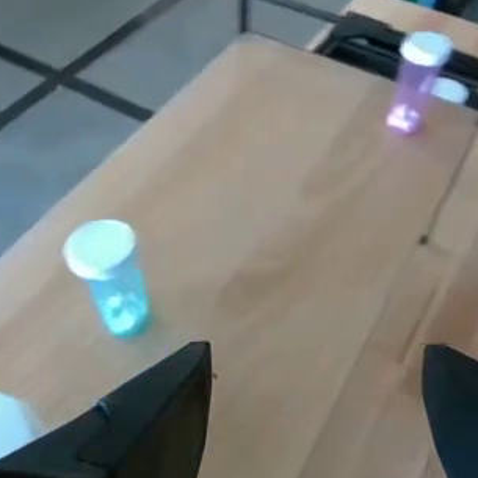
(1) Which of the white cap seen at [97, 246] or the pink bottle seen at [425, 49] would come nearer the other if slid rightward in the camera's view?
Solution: the white cap
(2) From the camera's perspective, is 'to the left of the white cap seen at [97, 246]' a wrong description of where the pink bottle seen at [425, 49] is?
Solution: yes
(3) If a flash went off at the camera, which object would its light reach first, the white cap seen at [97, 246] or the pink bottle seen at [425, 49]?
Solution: the white cap
